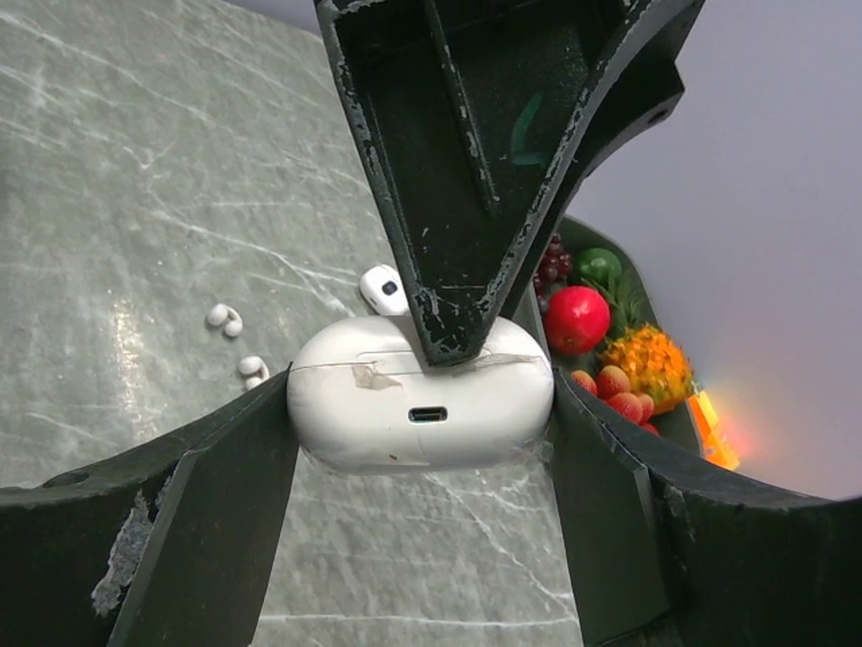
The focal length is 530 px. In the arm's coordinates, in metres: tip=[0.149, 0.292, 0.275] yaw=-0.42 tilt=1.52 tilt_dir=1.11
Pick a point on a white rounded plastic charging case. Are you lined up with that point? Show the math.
White rounded plastic charging case: at (354, 406)
Where the gripper would land, going straight down: (421, 386)
Gap right in the picture: about -0.024 m
Gap up in the picture: about -0.016 m
Picture right, in the arm's axes = (cos(yaw), sin(yaw)) = (cos(-0.42), sin(-0.42)) = (0.913, -0.408)
Picture up, in the arm's axes = (-sin(yaw), cos(yaw)) = (0.408, 0.913)
Move = gap right * picture right + gap up * picture up = -0.024 * (0.913, -0.408) + (-0.016) * (0.408, 0.913) = (-0.028, -0.005) m
Target = tip + move = (0.149, 0.292) + (-0.028, -0.005) = (0.121, 0.287) m
Distance to move = sqrt((-0.028)^2 + (-0.005)^2) = 0.028 m
Lined up (within 0.02 m)? 0.028 >= 0.02, so no
